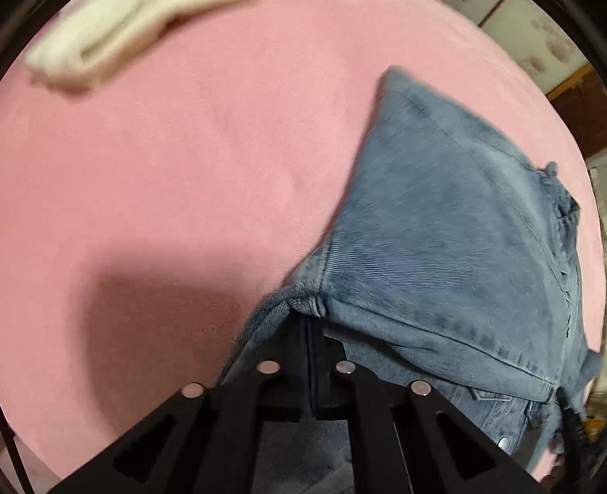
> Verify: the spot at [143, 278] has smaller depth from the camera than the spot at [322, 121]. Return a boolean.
true
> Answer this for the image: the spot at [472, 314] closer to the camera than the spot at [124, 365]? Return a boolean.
false
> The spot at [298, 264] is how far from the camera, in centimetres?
13.0 cm.
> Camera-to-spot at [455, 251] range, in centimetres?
Maybe 13.0 cm.
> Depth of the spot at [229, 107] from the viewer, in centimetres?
Estimated at 14.3 cm.
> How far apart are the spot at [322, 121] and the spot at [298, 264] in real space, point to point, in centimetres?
About 9.8 cm apart.
